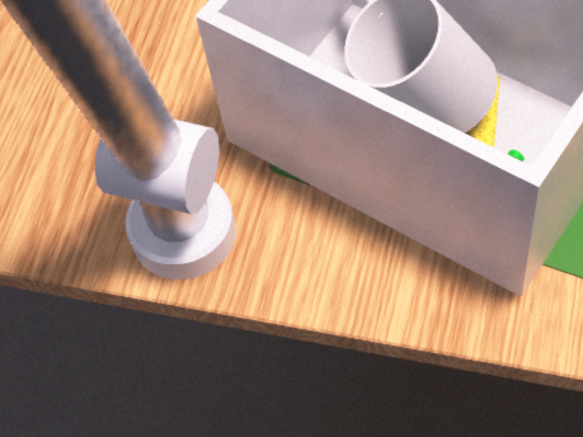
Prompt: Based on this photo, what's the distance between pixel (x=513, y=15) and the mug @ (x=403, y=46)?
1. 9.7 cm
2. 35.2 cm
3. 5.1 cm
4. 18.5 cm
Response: 1

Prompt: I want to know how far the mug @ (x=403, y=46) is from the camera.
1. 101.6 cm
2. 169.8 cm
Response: 1

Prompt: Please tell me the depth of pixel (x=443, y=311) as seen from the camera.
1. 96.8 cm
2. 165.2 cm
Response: 1

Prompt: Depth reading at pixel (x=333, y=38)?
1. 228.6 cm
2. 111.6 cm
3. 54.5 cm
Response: 2

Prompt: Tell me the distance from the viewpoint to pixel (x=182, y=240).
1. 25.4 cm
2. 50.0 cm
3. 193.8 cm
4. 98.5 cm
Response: 4

